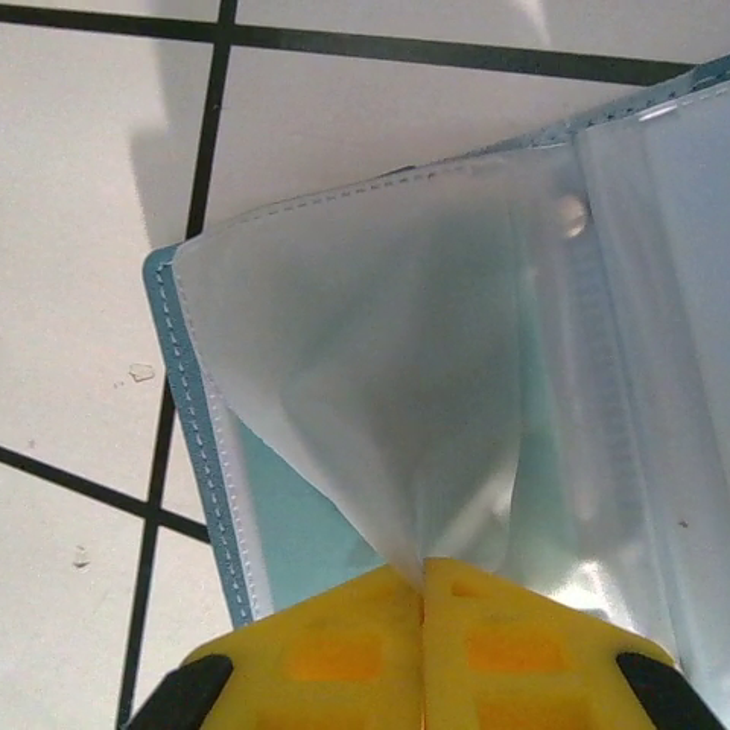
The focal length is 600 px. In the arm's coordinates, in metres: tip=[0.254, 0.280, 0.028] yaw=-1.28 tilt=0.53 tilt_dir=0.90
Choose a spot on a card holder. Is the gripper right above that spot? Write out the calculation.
Card holder: at (193, 437)
Going straight down, the gripper lands at: (445, 562)
Error right in the image ≈ -0.053 m
Error up in the image ≈ 0.020 m
Image right, in the arm's axes = (cos(yaw), sin(yaw)) = (cos(-1.28), sin(-1.28)) = (0.287, -0.958)
Image up, in the arm's axes = (-sin(yaw), cos(yaw)) = (0.958, 0.287)
Move = error right × image right + error up × image up = -0.053 × (0.287, -0.958) + 0.020 × (0.958, 0.287) = (0.004, 0.057) m
Target = tip + move = (0.254, 0.280) + (0.004, 0.057) = (0.258, 0.337) m
Distance to move = √(0.004² + 0.057²) = 0.057 m
Lined up (within 0.02 m)? 0.057 ≥ 0.02, so no
